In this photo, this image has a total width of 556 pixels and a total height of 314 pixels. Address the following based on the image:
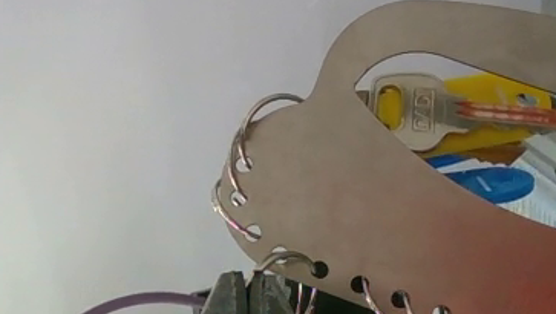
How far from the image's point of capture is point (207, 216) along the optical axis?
2.567 ft

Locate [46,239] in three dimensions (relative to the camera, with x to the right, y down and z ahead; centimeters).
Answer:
(-27.3, 9.8, 76.5)

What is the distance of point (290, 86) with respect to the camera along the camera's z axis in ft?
2.431

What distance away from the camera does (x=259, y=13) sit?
2.320 feet

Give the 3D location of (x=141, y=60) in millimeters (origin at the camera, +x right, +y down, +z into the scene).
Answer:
(-145, -102, 708)

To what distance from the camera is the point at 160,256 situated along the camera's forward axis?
2.601 ft

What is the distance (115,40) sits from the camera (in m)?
0.697

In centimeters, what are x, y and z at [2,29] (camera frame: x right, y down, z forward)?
(-28.2, -12.9, 67.6)

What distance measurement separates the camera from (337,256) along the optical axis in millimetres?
173

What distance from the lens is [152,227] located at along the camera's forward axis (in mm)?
778

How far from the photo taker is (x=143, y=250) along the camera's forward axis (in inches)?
30.96

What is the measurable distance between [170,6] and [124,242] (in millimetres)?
281

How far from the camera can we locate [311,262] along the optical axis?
0.567 ft
